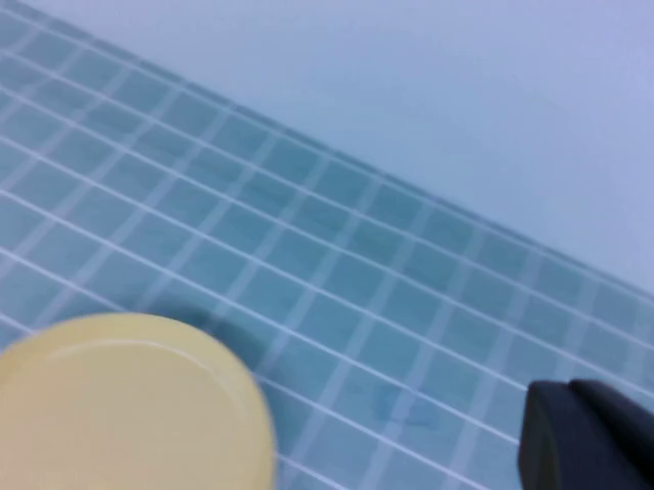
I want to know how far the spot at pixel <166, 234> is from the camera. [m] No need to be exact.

From the lens, the spot at pixel <166, 234> is about 0.46 m away.

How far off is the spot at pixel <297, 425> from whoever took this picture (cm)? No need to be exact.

The estimated depth of the spot at pixel <297, 425> from the camera is 40 cm.

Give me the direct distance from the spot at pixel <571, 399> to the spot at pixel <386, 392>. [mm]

Straight-line distance, the spot at pixel <571, 399> to the spot at pixel <386, 392>: 329 mm.

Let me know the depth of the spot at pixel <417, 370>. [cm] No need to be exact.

The distance between the lens and the spot at pixel <417, 370> is 44 cm.

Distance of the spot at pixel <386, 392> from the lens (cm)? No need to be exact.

The depth of the spot at pixel <386, 392> is 42 cm.

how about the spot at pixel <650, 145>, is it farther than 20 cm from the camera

Yes.

